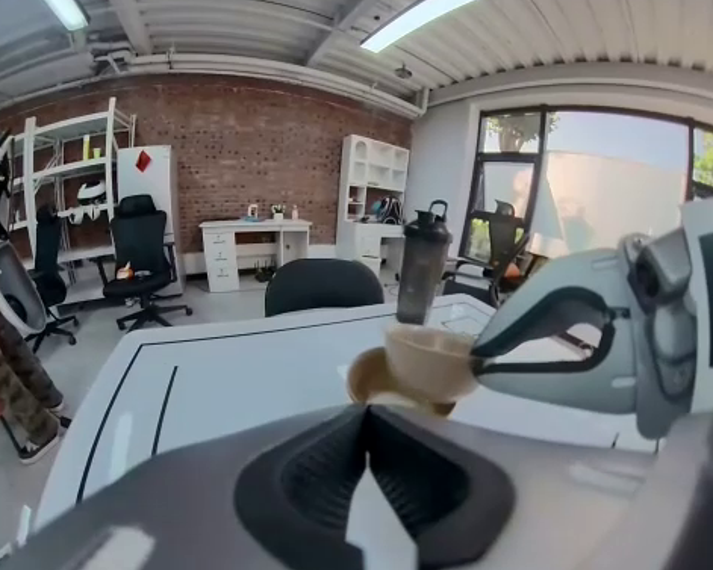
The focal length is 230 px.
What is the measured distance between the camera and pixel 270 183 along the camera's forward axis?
107.97 inches

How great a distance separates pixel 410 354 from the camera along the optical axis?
0.170 meters

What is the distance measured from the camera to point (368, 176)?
3.083m

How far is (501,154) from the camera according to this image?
2545mm

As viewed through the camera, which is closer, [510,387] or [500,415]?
[510,387]

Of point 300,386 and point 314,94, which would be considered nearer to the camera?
point 300,386

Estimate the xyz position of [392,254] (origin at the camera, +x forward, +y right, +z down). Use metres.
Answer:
(3.744, 0.600, -0.504)

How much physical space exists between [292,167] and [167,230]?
1.717 meters

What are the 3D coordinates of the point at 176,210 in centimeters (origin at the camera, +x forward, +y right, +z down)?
(208.7, -196.0, -81.5)

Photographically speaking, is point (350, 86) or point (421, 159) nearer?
point (350, 86)

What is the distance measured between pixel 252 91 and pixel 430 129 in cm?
259.2

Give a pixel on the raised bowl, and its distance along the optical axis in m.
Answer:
[430, 366], 0.163 m

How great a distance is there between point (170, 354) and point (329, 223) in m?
3.208

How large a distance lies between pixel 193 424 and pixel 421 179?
12.800ft

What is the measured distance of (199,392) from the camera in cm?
24.1

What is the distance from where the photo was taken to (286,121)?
255.2 cm

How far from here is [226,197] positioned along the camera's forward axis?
2.535 m

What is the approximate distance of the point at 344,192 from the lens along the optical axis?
120.59 inches

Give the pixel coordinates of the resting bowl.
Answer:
(361, 378)
